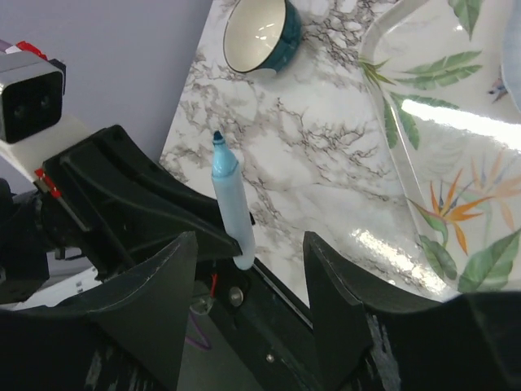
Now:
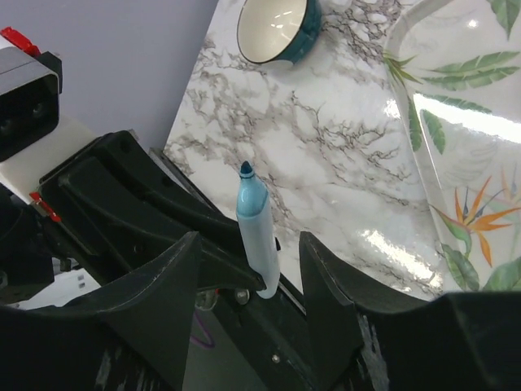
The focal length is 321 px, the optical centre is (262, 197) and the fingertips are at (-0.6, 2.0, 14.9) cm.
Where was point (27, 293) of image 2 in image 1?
[23, 291]
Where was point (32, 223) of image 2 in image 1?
[32, 213]
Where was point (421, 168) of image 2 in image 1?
[397, 164]
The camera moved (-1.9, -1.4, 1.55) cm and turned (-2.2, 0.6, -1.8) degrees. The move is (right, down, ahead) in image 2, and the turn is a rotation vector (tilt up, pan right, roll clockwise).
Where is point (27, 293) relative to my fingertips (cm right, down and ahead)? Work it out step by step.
Same point in image 1: (23, 291)
Lens distortion: small
Corrected for the turn = (23, 291) rotated by (2.2, -0.6, 1.8) degrees = (18, 271)
Disparity in y = 271 - 293 = -22 px
Pixels from centre = 271 - 197 = 74 px
Depth = (focal length × move down - pixels from centre × move ahead) / disparity = (321 × (-1.4) - 74 × 1.55) / (-22) = (-449.4 - 114.7) / (-22) = -564.1 / (-22) = 25.6 cm
Right of the camera ≈ -19.1 cm
Down from the camera ≈ 7.8 cm
Offset = (right, down, depth) - fingertips = (-19.1, 7.8, 25.6) - (-0.6, 2.0, 14.9) = (-18.5, 5.8, 10.7) cm
Would closing now pinch that exact spot? no
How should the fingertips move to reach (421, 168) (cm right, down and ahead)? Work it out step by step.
Same point in image 1: (397, 164)
Lens distortion: small
Corrected for the turn = (397, 164) rotated by (2.2, -0.6, 1.8) degrees = (395, 156)
Disparity in x = 395 - 421 = -26 px
Pixels from centre = 395 - 262 = 133 px
Depth = (focal length × move right - pixels from centre × move ahead) / disparity = (321 × (-1.9) - 133 × 1.55) / (-26) = (-609.9 - 206.15) / (-26) = -816.05 / (-26) = 31.4 cm
Right of the camera ≈ 15.7 cm
Down from the camera ≈ -2.9 cm
Offset = (right, down, depth) - fingertips = (15.7, -2.9, 31.4) - (-0.6, 2.0, 14.9) = (16.3, -4.9, 16.5) cm
Would closing now pinch that exact spot? no
